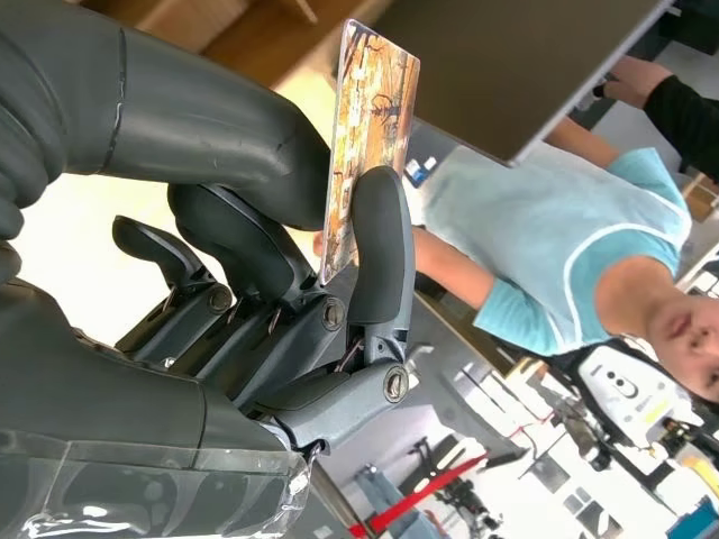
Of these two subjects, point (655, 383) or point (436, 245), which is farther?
point (655, 383)

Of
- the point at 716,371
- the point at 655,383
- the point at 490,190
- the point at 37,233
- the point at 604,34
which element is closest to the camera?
the point at 604,34

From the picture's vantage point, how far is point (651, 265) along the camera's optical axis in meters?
0.803

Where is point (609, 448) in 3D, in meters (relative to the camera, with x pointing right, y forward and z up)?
(1.047, 2.005, -0.751)

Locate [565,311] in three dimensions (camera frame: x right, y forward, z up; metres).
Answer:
(0.355, 0.832, -0.073)

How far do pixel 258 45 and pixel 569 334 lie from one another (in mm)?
748

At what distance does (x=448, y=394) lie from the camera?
3.612 m

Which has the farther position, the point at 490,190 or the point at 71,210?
the point at 490,190

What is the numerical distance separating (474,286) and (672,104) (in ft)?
5.093

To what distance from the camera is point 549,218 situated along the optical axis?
2.754 ft

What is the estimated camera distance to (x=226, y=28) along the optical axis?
0.287 metres

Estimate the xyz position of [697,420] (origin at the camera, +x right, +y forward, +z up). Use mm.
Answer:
(1284, 1820, -575)

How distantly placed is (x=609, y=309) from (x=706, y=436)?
1.460 meters

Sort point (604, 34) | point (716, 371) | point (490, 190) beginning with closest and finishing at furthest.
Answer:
point (604, 34) → point (716, 371) → point (490, 190)

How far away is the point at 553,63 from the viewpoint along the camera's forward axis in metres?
0.272

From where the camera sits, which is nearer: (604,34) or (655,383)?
(604,34)

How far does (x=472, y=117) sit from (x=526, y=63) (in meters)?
0.042

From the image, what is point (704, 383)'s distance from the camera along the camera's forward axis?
27.34 inches

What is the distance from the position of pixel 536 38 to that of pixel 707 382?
2.105ft

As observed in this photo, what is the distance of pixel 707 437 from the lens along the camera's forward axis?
1816 mm

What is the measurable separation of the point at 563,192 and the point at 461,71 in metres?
0.600

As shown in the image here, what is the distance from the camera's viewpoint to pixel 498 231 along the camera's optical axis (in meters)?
0.878

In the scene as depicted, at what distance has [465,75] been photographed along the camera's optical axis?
0.311 m
